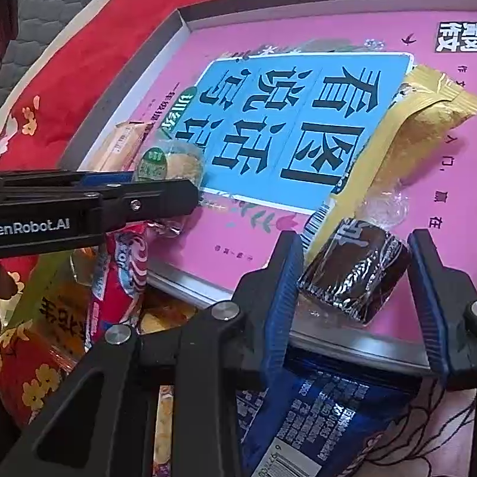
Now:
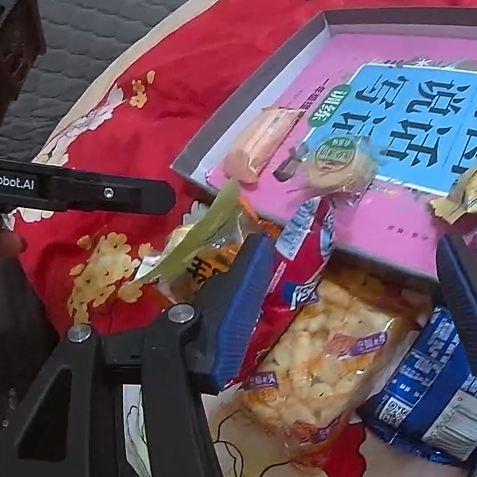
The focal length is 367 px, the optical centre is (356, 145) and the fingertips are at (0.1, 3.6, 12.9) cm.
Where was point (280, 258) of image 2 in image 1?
[94, 298]
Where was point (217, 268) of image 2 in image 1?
[62, 307]
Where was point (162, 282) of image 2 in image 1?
[29, 325]
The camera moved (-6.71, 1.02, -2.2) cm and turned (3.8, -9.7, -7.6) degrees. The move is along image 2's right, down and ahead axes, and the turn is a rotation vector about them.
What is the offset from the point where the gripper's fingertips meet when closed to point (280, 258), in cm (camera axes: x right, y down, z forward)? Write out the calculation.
Match in image 1: (94, 298)
Lens distortion: too large to triangulate
Depth ~ 15.1 cm
Right of the camera ~ -3.3 cm
Down from the camera ~ 4.8 cm
Offset = (right, down, depth) - fingertips = (-3.3, 4.8, 15.1) - (0.1, 3.6, 12.9) = (-3.4, 1.2, 2.2) cm
Between the fingers? no
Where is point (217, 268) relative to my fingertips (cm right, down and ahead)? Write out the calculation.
Match in image 1: (62, 307)
Lens distortion: too large to triangulate
Depth ~ 16.9 cm
Right of the camera ~ -7.1 cm
Down from the camera ~ 6.2 cm
Offset = (right, down, depth) - fingertips = (-7.1, 6.2, 16.9) - (0.1, 3.6, 12.9) = (-7.2, 2.6, 4.0) cm
Between the fingers? no
